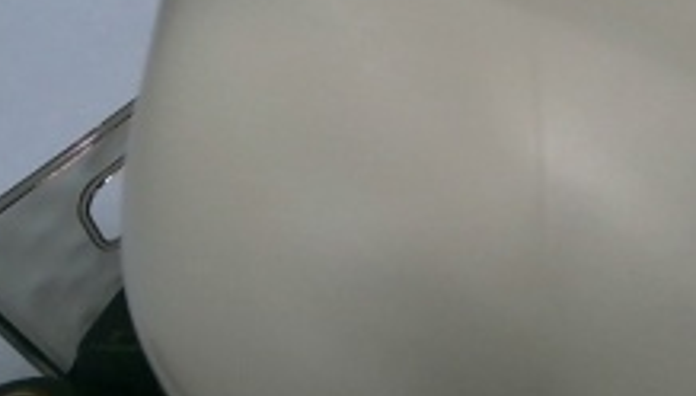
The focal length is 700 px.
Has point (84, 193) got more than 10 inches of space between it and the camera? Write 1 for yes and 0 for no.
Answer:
0
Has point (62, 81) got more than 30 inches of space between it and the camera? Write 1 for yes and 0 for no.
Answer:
0
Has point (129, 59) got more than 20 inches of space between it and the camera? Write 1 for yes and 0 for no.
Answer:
0
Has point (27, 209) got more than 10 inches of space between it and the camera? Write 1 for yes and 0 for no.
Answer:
0
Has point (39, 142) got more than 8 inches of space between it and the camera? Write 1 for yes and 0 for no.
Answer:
1
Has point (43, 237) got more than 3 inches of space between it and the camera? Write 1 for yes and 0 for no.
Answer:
1
